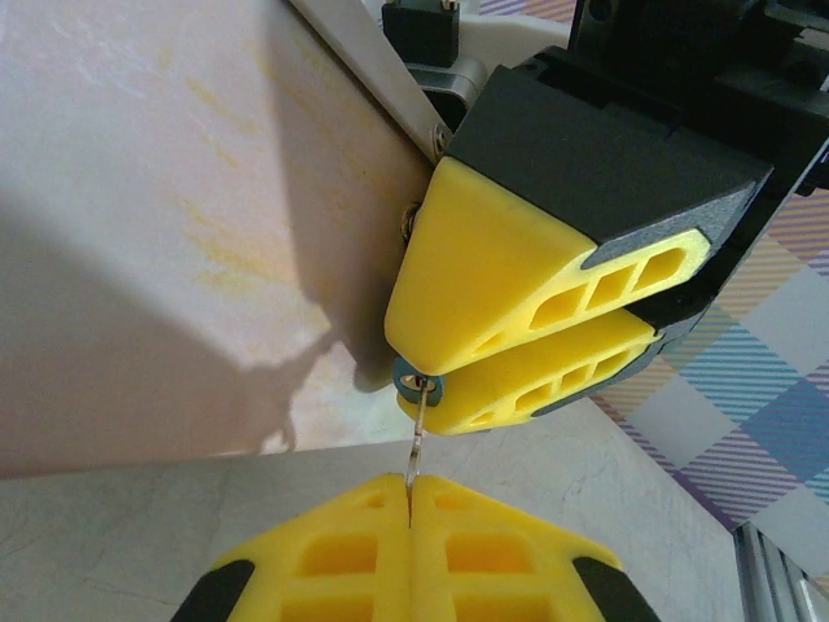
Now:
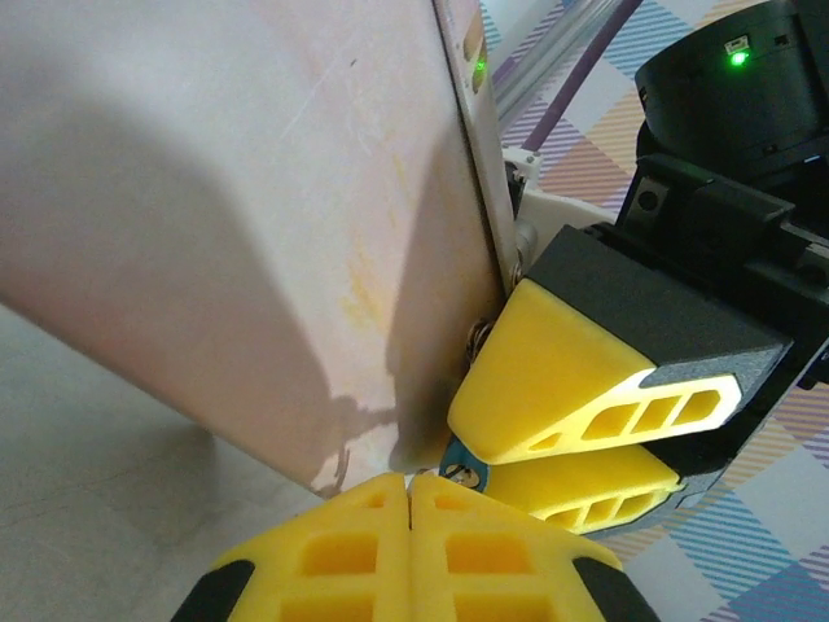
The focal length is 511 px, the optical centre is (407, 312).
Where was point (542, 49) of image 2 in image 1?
out of view
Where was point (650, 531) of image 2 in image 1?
[658, 373]
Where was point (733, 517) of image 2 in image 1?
[740, 347]
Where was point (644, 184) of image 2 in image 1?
moved
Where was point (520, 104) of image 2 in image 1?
out of view
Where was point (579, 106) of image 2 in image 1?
out of view
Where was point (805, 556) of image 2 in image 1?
[812, 371]
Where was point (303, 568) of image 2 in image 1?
on the gripper
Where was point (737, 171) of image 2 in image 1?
out of view
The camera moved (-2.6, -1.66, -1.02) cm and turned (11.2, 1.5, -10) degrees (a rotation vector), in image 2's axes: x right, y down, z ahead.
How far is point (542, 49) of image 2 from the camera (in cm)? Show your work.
In image 1: out of view, so can't triangulate
Depth by eye ≈ 69.2 cm
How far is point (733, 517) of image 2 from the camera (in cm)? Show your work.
In image 1: (740, 347)
Lens distortion: small
Corrected for the turn = (740, 347) rotated by (-11.2, -1.5, 10) degrees = (715, 507)
Disparity in x = 715 - 733 = -18 px
Pixels from centre = 715 - 407 = 308 px
Depth = (focal length * move right - pixels from centre * move ahead) / disparity = (511 * (-2.6) - 308 * (-1.02)) / (-18) = (-1328.6 - (-314.16)) / (-18) = -1014.44 / (-18) = 56.4 cm
